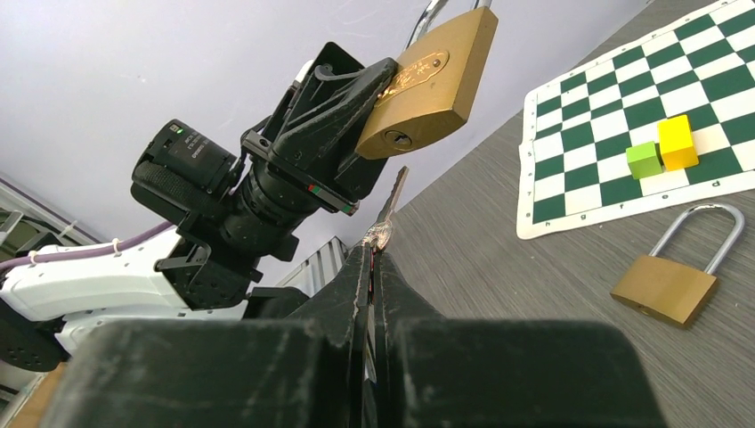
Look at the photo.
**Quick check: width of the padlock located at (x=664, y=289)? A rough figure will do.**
roughly 6 cm

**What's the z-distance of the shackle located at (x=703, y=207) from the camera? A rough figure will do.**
roughly 33 cm

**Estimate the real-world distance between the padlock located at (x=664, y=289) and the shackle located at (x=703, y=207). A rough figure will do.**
roughly 9 cm

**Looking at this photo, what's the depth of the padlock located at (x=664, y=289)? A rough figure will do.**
roughly 29 cm

